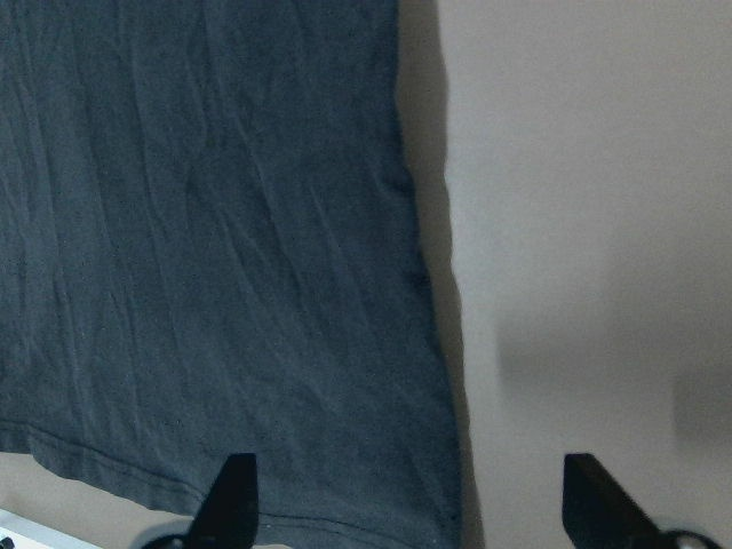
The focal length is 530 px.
range delta the point at (172, 397) minus the point at (477, 212): 8.7 cm
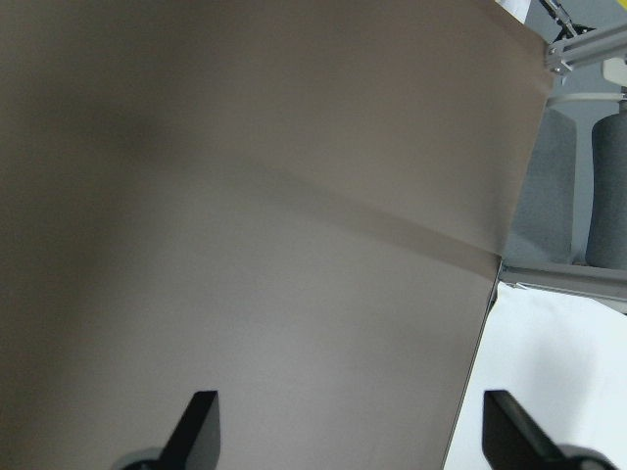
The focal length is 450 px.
range delta the point at (502, 267) minus the point at (9, 44): 26.9 cm
